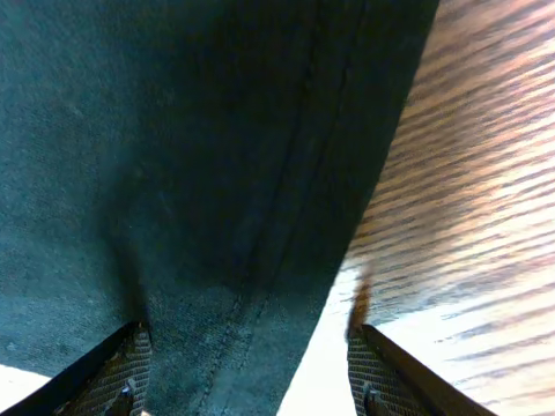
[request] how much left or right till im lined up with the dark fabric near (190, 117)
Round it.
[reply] Left: 1 centimetre.
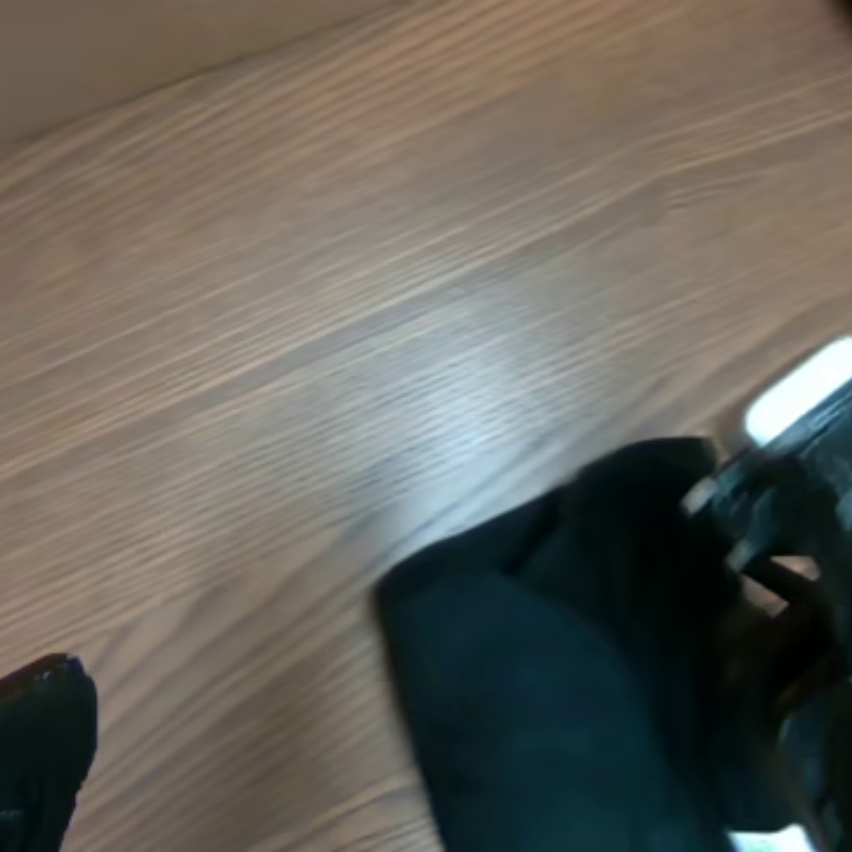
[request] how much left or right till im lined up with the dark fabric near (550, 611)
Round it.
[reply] Right: 4 centimetres.
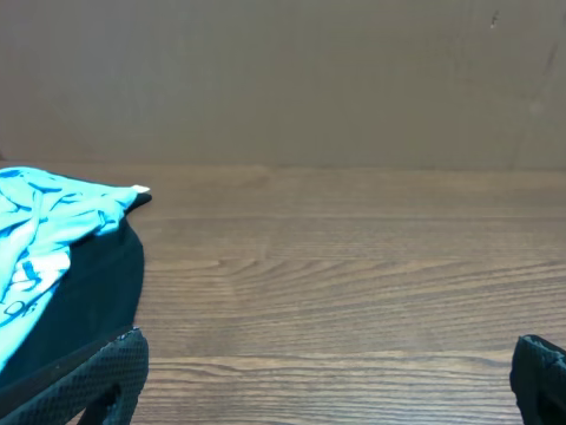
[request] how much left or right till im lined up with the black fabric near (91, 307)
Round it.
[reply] Left: 21 centimetres.
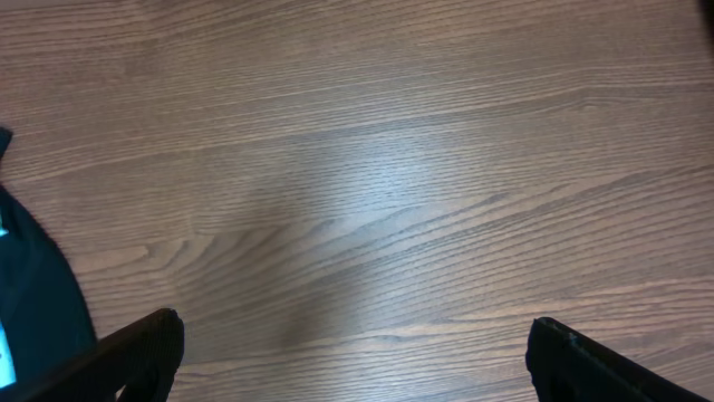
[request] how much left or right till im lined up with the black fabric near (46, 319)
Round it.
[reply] Left: 30 centimetres.
